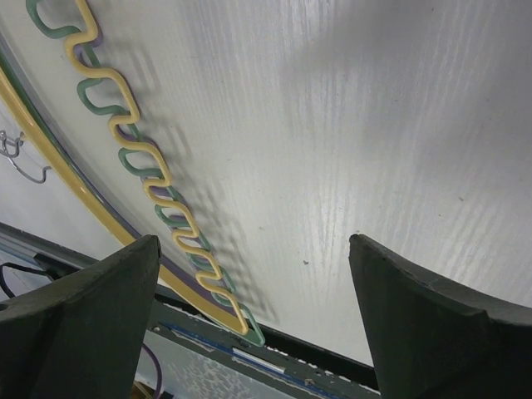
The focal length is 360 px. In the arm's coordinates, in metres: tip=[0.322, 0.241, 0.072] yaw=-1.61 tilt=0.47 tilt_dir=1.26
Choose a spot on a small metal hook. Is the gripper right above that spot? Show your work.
Small metal hook: pixel (7, 141)
Going straight down, the gripper lands at: (308, 156)
Offset right in the picture ≈ -0.296 m
Offset up in the picture ≈ -0.079 m (measured in the arm's xy plane; from this camera angle, the point appears above the landing spot)
Picture right, in the arm's axes = (cos(yaw), sin(yaw)) = (cos(-1.61), sin(-1.61)) = (-0.039, -0.999)
Picture up, in the arm's axes = (-sin(yaw), cos(yaw)) = (0.999, -0.039)
Move = offset right * picture right + offset up * picture up = -0.296 * (-0.039, -0.999) + (-0.079) * (0.999, -0.039) = (-0.067, 0.299) m
New position = tip + move = (0.322, 0.241) + (-0.067, 0.299) = (0.255, 0.540) m
Length of the move = sqrt((-0.067)^2 + 0.299^2) = 0.306 m
Lined up (within 0.02 m)? 0.306 >= 0.02, so no
